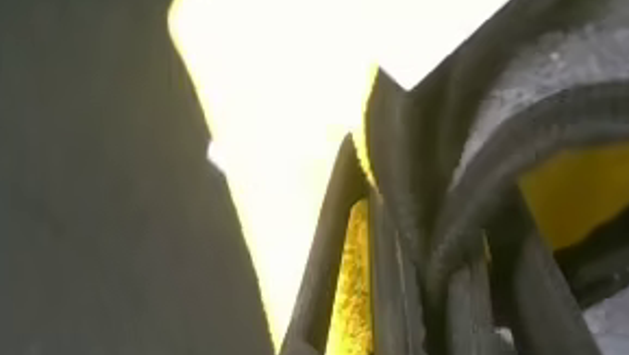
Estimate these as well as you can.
Along the camera's viewing axis, the surface at (168, 179) is 26.5 cm out.
The surface at (229, 338) lies at roughly 26.4 cm from the camera.
The real-world distance between the surface at (168, 179) and the surface at (103, 131) is approximately 3.2 cm.
The distance separating the surface at (7, 116) and the surface at (229, 338) is roughly 12.5 cm.
The surface at (88, 227) lies at roughly 27.9 cm from the camera.
The surface at (103, 131) has a depth from the camera of 27.2 cm.
From where the picture was taken, the surface at (223, 316) is about 26.3 cm away.
